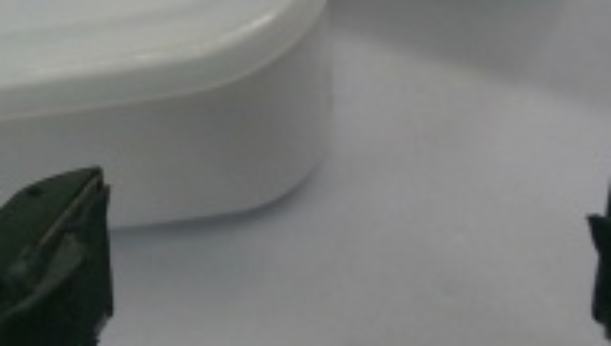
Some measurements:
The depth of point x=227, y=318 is 163 mm.
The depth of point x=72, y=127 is 138 mm.
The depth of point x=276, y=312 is 163 mm.
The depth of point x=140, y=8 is 128 mm.
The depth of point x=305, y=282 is 166 mm.
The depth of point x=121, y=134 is 141 mm.
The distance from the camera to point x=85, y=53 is 124 mm.
